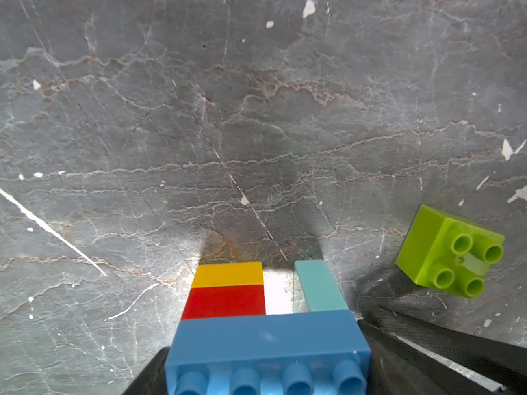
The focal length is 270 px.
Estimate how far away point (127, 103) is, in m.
0.107
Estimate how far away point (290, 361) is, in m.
0.079
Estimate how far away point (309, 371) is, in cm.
7.9
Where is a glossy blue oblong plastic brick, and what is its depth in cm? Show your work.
Position in the image: (226, 349)
Endpoints: (168, 388), (367, 375)
Size in pixels = sqrt((367 - 168)^2 + (388 - 375)^2) = 199 px
Actual size ≈ 5.7 cm
Distance from the camera = focal length * actual size / size in pixels = 270 * 5.7 / 199 = 7.7 cm
